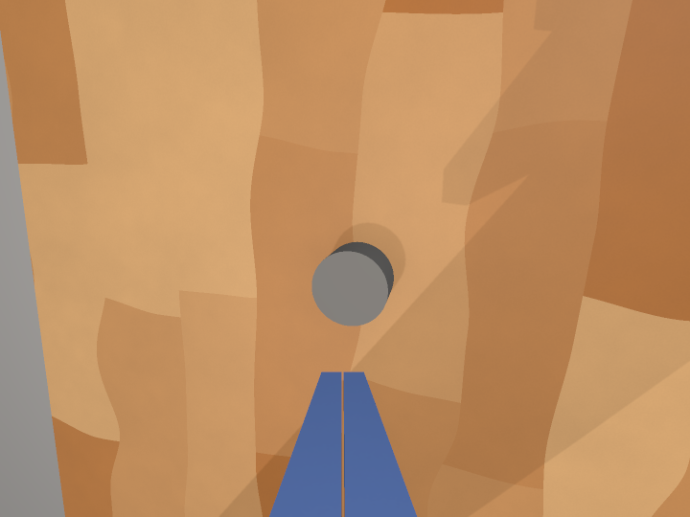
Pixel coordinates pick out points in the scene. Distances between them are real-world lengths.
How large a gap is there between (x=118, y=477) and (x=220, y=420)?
108 millimetres

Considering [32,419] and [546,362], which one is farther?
[32,419]

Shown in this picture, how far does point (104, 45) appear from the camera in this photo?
232mm

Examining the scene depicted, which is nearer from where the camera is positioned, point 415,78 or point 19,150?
point 415,78

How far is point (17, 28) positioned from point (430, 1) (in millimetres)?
237

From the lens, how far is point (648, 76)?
0.178m

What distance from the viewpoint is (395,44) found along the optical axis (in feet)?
0.650

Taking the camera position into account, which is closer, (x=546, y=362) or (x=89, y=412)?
(x=546, y=362)

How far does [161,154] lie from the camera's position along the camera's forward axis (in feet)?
0.785

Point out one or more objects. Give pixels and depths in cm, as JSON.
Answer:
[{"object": "cylinder", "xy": [353, 283], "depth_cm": 20.5}]

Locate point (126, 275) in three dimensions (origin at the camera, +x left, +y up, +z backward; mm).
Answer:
(140, -11, -264)

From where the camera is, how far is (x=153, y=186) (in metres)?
0.245

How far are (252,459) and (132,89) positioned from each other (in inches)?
9.42

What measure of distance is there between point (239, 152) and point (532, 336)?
184mm

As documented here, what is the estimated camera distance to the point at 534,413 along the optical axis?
22.3 centimetres

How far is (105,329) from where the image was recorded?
278 mm

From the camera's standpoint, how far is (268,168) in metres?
0.227

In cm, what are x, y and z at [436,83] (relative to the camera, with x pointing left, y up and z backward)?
(-4.4, 8.3, -19.8)
